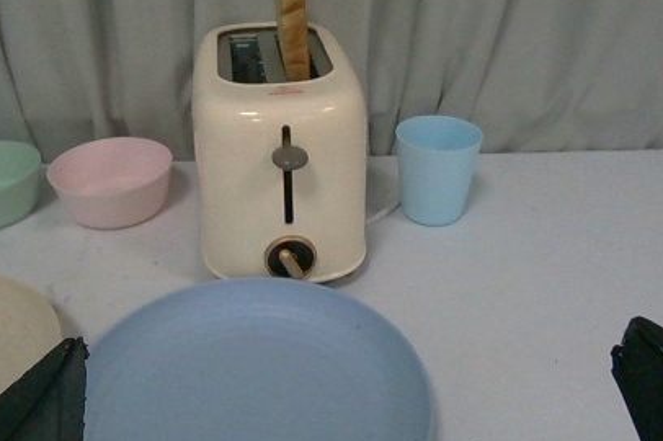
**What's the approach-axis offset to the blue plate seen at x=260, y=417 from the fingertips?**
The blue plate seen at x=260, y=417 is 8.2 inches ahead.

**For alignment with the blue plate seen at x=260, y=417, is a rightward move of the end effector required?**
No

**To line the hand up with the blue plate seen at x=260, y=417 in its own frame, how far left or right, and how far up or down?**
Move 0.7 inches to the left and 10.1 inches down.

